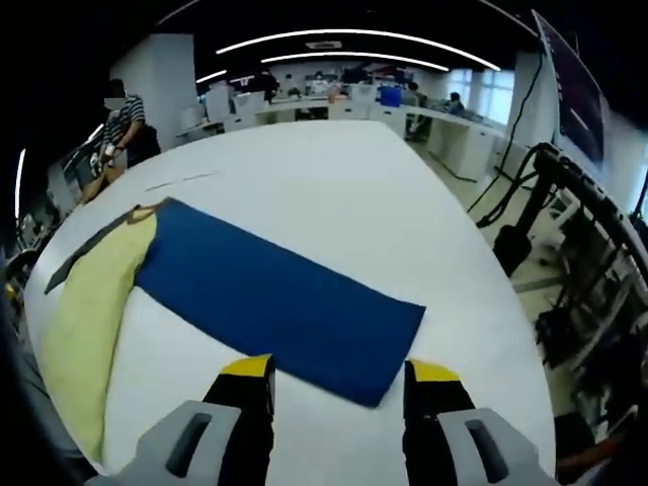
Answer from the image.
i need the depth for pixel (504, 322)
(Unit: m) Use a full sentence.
The camera is separated from pixel (504, 322) by 0.145 m.
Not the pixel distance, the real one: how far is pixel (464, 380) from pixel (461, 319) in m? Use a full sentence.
A straight line from pixel (464, 380) to pixel (461, 319) would be 0.053 m long.
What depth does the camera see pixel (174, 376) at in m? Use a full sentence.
In camera coordinates, pixel (174, 376) has a depth of 0.115 m.
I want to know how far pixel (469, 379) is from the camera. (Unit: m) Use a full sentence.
The distance from the camera to pixel (469, 379) is 0.116 m.
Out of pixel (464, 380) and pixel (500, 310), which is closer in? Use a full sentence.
Of pixel (464, 380) and pixel (500, 310), nearest the camera position is pixel (464, 380).
